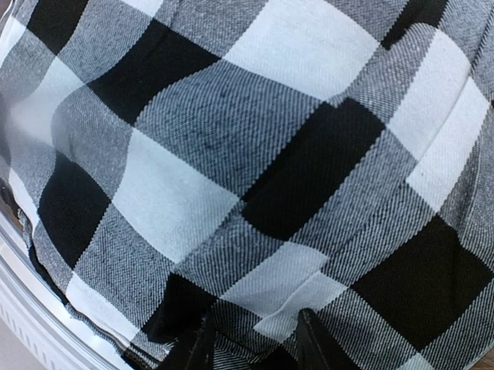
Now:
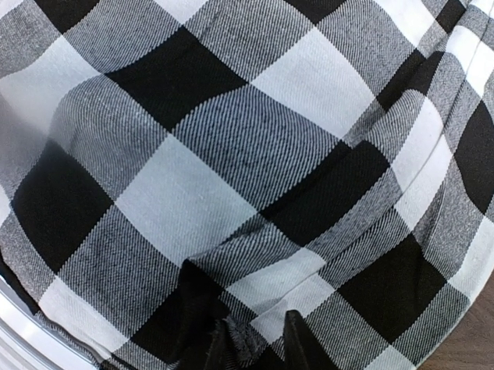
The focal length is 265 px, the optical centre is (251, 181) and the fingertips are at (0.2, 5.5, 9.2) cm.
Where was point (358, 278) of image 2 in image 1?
[375, 273]
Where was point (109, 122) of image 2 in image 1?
[87, 127]
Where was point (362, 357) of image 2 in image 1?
[384, 365]
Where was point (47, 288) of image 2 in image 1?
[69, 282]
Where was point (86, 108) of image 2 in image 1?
[69, 118]
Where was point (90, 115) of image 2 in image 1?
[73, 124]
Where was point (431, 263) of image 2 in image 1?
[472, 252]
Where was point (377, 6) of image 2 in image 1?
out of view
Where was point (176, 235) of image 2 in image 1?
[164, 230]
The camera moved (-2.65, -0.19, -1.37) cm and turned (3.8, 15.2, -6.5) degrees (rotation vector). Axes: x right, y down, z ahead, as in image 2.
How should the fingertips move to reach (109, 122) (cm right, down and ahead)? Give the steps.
In image 1: (87, 127)
Lens distortion: large, but it has little effect on this depth
Corrected for the turn = (87, 127) rotated by (-3.8, -15.2, 6.5) degrees = (-20, 108)
Shift in x = -20 − 109 = -129 px
Pixels from centre = -20 − 251 = -271 px
Depth = (focal length × move right − pixels from centre × move ahead) / shift = (265 × (-2.65) − (-271) × (-1.37)) / (-129) = (-702.25 − 371.27) / (-129) = -1073.52 / (-129) = 8.3 cm
Right of the camera ≈ -5.0 cm
Down from the camera ≈ -2.1 cm
Offset = (right, down, depth) − fingertips = (-5.0, -2.1, 8.3) − (0.2, 5.5, 9.2) = (-5.2, -7.6, -0.9) cm
If I closed now, would that point be between the fingertips? no
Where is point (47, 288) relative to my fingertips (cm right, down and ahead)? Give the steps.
In image 1: (69, 282)
Lens distortion: large, but it has little effect on this depth
Corrected for the turn = (69, 282) rotated by (-3.8, -15.2, 6.5) degrees = (-87, 302)
Shift in x = -87 − 47 = -134 px
Pixels from centre = -87 − 251 = -338 px
Depth = (focal length × move right − pixels from centre × move ahead) / shift = (265 × (-2.65) − (-338) × (-1.37)) / (-134) = (-702.25 − 463.06) / (-134) = -1165.31 / (-134) = 8.7 cm
Right of the camera ≈ -9.0 cm
Down from the camera ≈ 4.7 cm
Offset = (right, down, depth) − fingertips = (-9.0, 4.7, 8.7) − (0.2, 5.5, 9.2) = (-9.2, -0.8, -0.5) cm
If I closed now, would that point be between the fingertips? no
